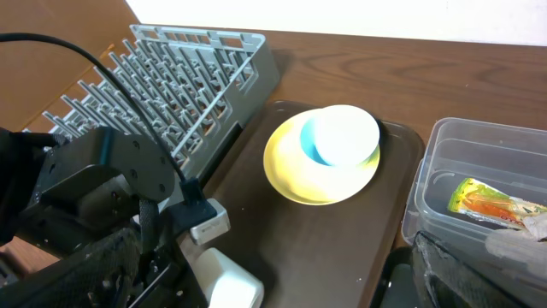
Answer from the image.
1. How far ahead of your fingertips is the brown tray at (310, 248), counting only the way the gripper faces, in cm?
22.2 centimeters
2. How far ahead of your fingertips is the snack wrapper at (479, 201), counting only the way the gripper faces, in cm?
21.0 centimeters
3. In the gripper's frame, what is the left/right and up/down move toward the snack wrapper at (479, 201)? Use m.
0.253 meters right, 0.122 meters down
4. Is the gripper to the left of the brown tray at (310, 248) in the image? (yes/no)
yes
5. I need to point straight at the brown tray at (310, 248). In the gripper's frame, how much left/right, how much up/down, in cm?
5.3 centimeters right, 20.8 centimeters down
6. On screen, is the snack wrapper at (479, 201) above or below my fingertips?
above
